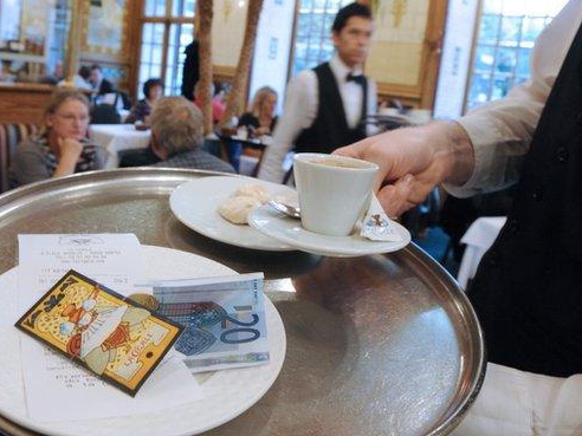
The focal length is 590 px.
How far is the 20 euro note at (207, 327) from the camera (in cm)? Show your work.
Edge pixels: (156, 310), (266, 310)
Physical size ≈ 11.7 cm
Apparent size = 266 - 156 = 110 px
Distance from the camera = focal length × physical size / apparent size = 590 × 11.7 / 110 = 62.8 cm
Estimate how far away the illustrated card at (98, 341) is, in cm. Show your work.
Edge pixels: (40, 296), (159, 365)
Physical size ≈ 13.3 cm
Apparent size = √((159 - 40)² + (365 - 296)²) = 138 px
Distance from the camera = focal length × physical size / apparent size = 590 × 13.3 / 138 = 56.9 cm
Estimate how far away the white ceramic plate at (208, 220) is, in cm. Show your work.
Edge pixels: (169, 195), (292, 248)
Physical size ≈ 21.2 cm
Apparent size = √((292 - 169)² + (248 - 195)²) = 134 px
Distance from the camera = focal length × physical size / apparent size = 590 × 21.2 / 134 = 93.3 cm
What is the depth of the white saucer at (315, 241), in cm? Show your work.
Edge pixels: (249, 224), (410, 242)
Physical size ≈ 19.9 cm
Apparent size = √((410 - 249)² + (242 - 224)²) = 162 px
Distance from the camera = focal length × physical size / apparent size = 590 × 19.9 / 162 = 72.5 cm
